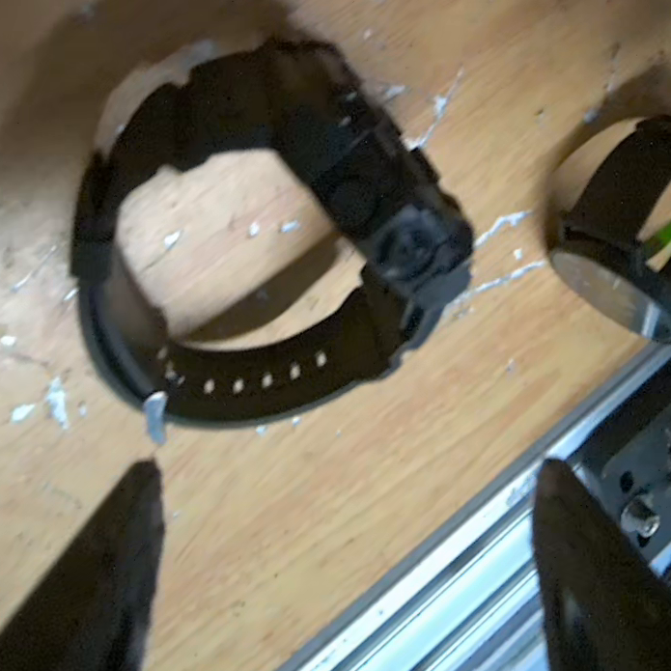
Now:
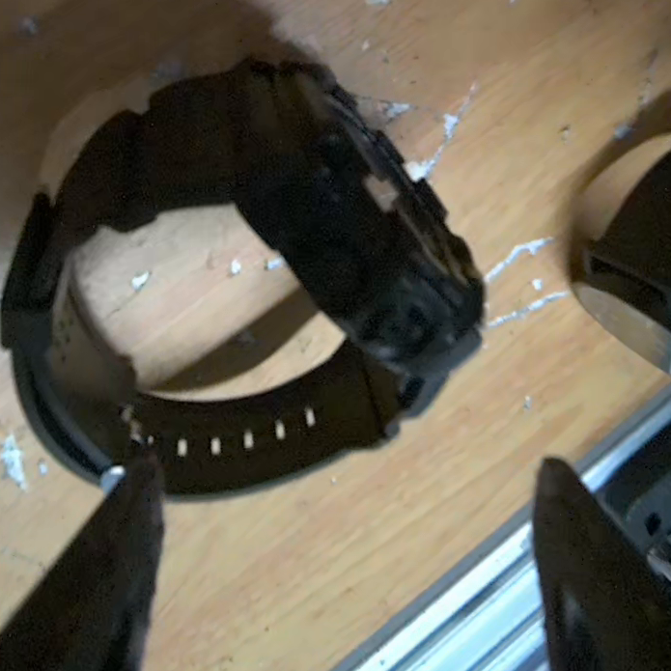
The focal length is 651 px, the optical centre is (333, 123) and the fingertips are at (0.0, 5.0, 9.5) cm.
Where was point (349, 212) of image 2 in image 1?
[364, 155]
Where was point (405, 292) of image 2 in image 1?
[410, 218]
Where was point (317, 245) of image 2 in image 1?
[339, 179]
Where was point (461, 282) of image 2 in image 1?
[455, 218]
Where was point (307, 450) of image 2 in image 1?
[319, 384]
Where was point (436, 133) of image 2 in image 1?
[428, 113]
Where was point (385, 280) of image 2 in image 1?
[393, 210]
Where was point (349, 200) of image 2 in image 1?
[364, 145]
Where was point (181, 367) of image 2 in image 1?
[206, 319]
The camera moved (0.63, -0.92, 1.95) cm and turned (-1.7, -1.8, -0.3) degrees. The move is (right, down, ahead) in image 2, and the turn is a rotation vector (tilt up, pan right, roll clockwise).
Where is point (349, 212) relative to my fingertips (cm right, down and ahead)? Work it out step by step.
Match in image 1: (364, 155)
Lens distortion: small
With the camera's turn undone = (364, 155) rotated by (1.7, 1.8, 0.3) degrees = (384, 136)
Shift in y = 136 - 212 = -76 px
Pixels from centre = 136 - 123 = 13 px
Depth = (focal length × move down - pixels from centre × move ahead) / shift = (651 × (-0.92) - 13 × 1.95) / (-76) = (-598.92 - 25.35) / (-76) = -624.27 / (-76) = 8.2 cm
Right of the camera = (x - centre x) × depth / focal length = (349 - 333) × 8.2 / 651 = 0.2 cm
Down from the camera = (y - centre y) × depth / focal length = (212 - 123) × 8.2 / 651 = 1.1 cm
Offset = (right, down, depth) - fingertips = (0.2, 1.1, 8.2) - (0.0, 5.0, 9.5) = (0.2, -3.9, -1.3) cm
Between the fingers? no
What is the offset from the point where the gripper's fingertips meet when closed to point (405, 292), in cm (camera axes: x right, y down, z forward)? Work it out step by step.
Match in image 1: (410, 218)
Lens distortion: small
With the camera's turn undone = (410, 218) rotated by (1.7, 1.8, 0.3) degrees = (430, 199)
Shift in y = 199 - 292 = -93 px
Pixels from centre = 199 - 123 = 76 px
Depth = (focal length × move down - pixels from centre × move ahead) / shift = (651 × (-0.92) - 76 × 1.95) / (-93) = (-598.92 - 148.2) / (-93) = -747.12 / (-93) = 8.0 cm
Right of the camera ≈ 0.9 cm
Down from the camera ≈ 1.9 cm
Offset = (right, down, depth) - fingertips = (0.9, 1.9, 8.0) - (0.0, 5.0, 9.5) = (0.9, -3.1, -1.5) cm
Between the fingers? no
